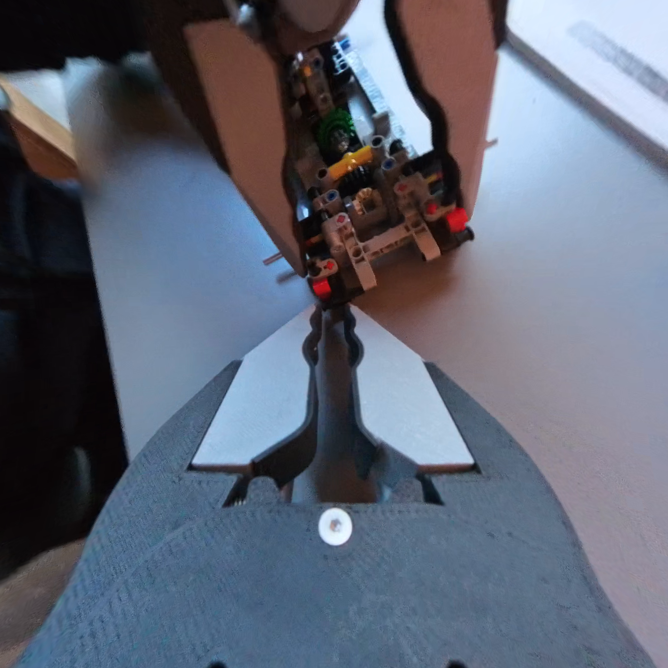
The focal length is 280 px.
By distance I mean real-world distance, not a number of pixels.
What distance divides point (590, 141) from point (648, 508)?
0.17m

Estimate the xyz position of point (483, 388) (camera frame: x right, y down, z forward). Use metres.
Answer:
(0.068, 0.025, 0.127)

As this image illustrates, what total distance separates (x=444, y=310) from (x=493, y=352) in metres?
0.03

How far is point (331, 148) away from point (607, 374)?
6.76 inches

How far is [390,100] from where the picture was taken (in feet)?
0.60

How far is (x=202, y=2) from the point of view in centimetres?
8.0

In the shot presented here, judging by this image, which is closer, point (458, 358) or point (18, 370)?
point (458, 358)

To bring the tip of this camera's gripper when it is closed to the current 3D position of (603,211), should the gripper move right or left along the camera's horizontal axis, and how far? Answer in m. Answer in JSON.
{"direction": "right", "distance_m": 0.127}

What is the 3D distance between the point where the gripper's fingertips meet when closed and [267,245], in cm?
6.9

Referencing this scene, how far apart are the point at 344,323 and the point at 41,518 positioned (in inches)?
11.99

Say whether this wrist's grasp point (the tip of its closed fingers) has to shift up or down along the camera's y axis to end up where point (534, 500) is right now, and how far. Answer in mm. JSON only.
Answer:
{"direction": "down", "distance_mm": 48}

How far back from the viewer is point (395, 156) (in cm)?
14.0

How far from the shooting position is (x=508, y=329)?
0.428ft

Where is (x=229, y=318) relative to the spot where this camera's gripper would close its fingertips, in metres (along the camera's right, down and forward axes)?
(-0.066, 0.004, 0.024)

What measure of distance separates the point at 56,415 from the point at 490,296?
0.33m

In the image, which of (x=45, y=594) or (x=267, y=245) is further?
(x=45, y=594)

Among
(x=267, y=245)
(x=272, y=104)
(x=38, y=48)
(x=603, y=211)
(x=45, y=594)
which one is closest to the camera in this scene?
(x=272, y=104)

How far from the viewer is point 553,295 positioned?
5.06 inches

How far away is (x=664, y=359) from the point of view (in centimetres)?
11.2

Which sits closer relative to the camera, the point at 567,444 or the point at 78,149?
the point at 567,444

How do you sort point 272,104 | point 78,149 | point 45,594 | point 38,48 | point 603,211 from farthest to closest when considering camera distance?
1. point 45,594
2. point 78,149
3. point 38,48
4. point 603,211
5. point 272,104

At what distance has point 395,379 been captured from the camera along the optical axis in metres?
0.09

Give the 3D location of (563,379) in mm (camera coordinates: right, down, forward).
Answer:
(98, 19, 120)

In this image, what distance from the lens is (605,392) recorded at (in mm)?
114

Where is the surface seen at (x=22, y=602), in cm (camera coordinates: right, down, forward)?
(-59.0, 50.9, 53.0)

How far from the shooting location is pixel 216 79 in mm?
91

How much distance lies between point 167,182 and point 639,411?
317mm
